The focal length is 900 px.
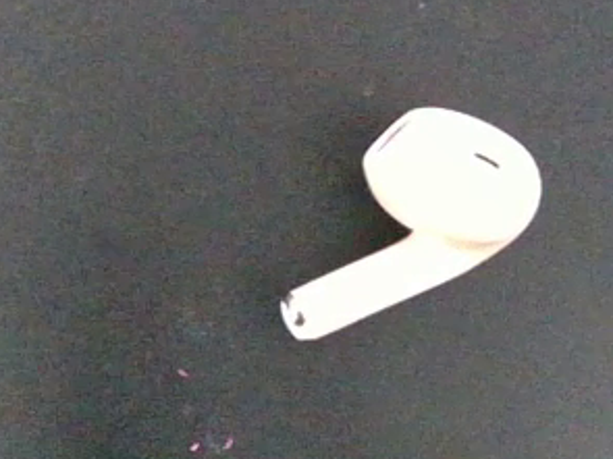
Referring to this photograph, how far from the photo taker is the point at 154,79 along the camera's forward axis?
0.104m

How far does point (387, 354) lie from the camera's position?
0.371 ft

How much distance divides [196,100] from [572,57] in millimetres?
45

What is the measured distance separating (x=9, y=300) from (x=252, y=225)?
0.099 ft

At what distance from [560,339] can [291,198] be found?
0.037 m

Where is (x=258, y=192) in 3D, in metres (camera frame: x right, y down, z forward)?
(-0.006, -0.004, 0.108)

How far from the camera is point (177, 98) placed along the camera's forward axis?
0.344 ft

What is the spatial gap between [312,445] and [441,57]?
0.160 feet

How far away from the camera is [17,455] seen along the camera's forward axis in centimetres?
10.4

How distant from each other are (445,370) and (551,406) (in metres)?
0.014

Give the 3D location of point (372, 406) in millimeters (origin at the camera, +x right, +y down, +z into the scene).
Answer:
(7, 21, 113)

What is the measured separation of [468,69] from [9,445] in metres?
0.071

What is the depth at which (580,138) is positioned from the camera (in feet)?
0.381

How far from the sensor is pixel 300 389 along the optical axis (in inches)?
4.37

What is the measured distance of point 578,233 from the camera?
0.117 meters

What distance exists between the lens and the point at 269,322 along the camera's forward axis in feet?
0.359

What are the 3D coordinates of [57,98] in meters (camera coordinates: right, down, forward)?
(-0.029, -0.015, 0.102)

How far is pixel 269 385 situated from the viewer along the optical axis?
4.33 inches
